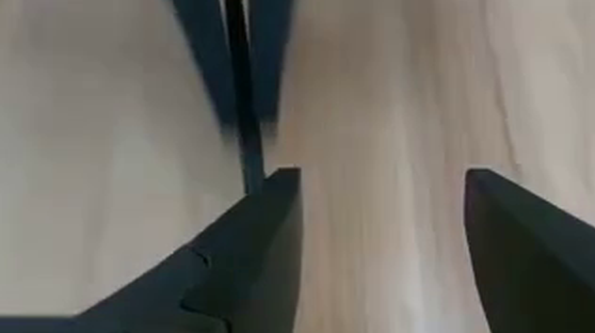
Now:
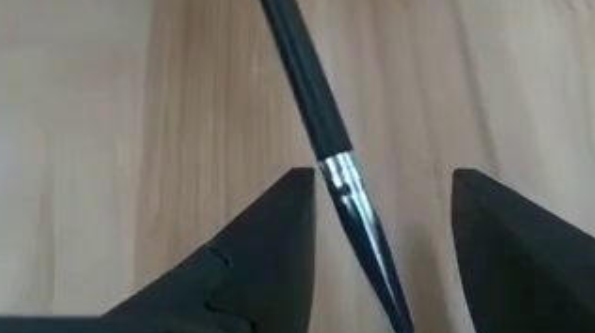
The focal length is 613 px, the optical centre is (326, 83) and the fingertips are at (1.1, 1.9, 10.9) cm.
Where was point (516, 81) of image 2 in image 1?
[538, 127]
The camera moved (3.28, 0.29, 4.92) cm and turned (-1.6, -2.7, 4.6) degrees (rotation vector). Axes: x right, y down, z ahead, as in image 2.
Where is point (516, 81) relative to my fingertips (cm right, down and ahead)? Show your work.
Same point in image 1: (538, 127)
Lens distortion: small
Without the rotation = (538, 127) rotated by (1.6, 2.7, -4.6) degrees = (573, 92)
Parallax in x = 573 − 516 = 57 px
Pixels from centre = 573 − 326 = 247 px
Depth = (focal length × move right − pixels from centre × move ahead) / parallax = (613 × 3.28 − 247 × 4.92) / 57 = (2010.64 − 1215.24) / 57 = 795.4 / 57 = 14.0 cm
Right of the camera = (x − centre x) × depth / focal length = (516 − 326) × 14.0 / 613 = 4.3 cm
Down from the camera = (y − centre y) × depth / focal length = (81 − 83) × 14.0 / 613 = 0.0 cm
Offset = (right, down, depth) − fingertips = (4.3, 0.0, 14.0) − (1.1, 1.9, 10.9) = (3.2, -1.9, 3.1) cm
Would closing now pinch that exact spot? no
